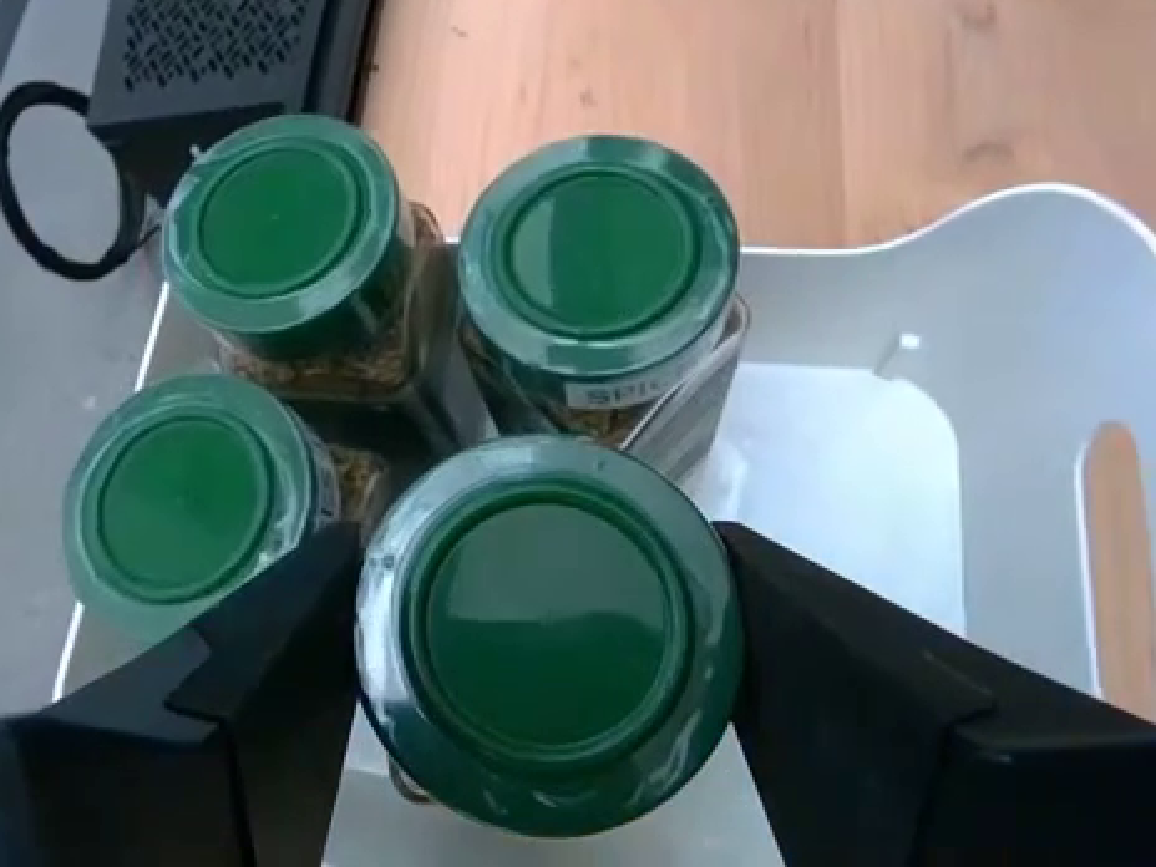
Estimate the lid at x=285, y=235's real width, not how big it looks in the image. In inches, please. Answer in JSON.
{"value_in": 1.7}
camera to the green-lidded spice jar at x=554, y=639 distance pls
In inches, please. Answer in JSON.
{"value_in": 3.5}
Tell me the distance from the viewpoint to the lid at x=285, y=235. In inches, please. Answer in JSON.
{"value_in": 5.4}
